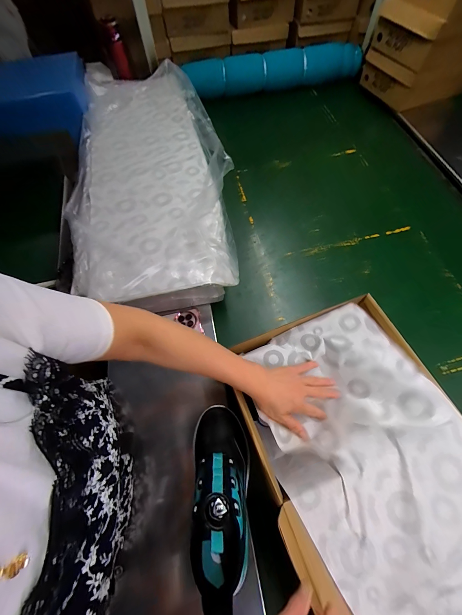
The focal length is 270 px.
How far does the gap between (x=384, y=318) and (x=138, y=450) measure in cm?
51.8

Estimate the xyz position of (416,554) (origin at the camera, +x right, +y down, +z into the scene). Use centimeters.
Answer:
(24.4, 32.4, 35.3)

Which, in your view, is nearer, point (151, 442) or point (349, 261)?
point (151, 442)

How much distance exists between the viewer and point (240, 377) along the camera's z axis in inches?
15.78

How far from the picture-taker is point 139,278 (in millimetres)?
534

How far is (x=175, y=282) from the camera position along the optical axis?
548 millimetres

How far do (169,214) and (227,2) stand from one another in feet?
3.407

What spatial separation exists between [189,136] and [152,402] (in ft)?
2.532

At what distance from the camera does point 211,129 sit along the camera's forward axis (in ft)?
2.773

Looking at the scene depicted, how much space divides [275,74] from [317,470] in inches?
54.14

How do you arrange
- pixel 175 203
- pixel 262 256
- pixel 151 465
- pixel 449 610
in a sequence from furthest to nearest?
pixel 262 256 > pixel 175 203 > pixel 151 465 > pixel 449 610

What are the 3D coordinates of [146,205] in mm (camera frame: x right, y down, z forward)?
(-207, -252, 663)

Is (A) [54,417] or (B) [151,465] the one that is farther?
(B) [151,465]

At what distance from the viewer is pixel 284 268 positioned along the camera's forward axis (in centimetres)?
71.7

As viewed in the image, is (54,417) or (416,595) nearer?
(54,417)

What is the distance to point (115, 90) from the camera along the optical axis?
958 mm

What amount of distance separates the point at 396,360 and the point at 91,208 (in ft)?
2.401

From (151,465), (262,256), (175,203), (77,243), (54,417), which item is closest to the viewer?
(54,417)

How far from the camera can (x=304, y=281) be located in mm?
690

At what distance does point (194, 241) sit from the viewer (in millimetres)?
598

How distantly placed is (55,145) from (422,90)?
1.307 metres

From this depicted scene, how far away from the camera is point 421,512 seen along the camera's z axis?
36.9 centimetres

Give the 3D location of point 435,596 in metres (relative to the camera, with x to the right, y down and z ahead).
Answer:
(0.251, 0.356, 0.331)
